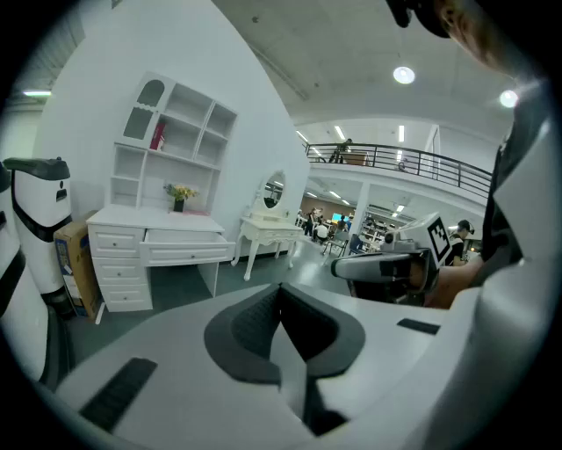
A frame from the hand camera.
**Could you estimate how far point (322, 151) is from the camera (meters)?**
Point (322, 151) sits about 4.826 meters away.

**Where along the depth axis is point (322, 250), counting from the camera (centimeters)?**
Its depth is about 430.4 centimeters.

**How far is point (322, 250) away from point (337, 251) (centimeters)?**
Around 50.1 centimeters, point to point.

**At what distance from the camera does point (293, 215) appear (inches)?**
111.1 inches or so.

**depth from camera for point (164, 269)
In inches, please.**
Depth: 49.8 inches.

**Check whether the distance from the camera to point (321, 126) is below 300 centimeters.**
No

